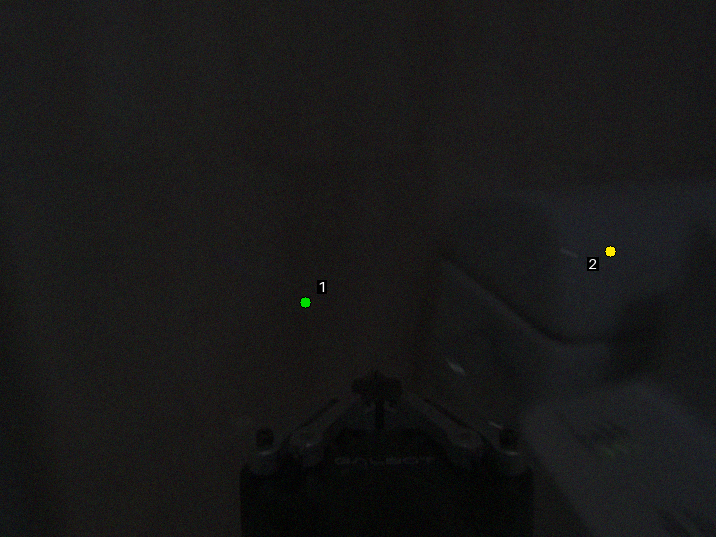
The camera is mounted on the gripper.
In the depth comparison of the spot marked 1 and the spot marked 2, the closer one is the spot marked 2.
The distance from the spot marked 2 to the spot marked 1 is 25.1 cm.
